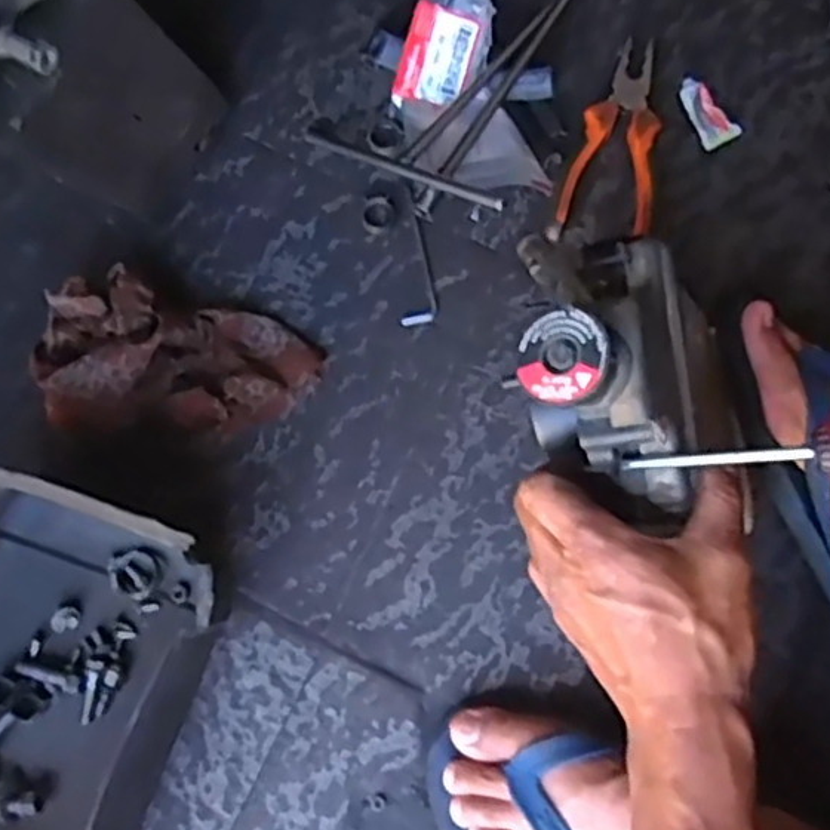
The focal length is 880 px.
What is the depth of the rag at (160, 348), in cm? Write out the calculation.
Edges: (34, 346), (324, 359)
Actual size: about 20.1 cm
Size in pixels = sqrt((324 - 34)^2 + (359 - 346)^2) = 290 px
Depth = focal length * actual size / size in pixels = 880 * 20.1 / 290 = 61.0 cm
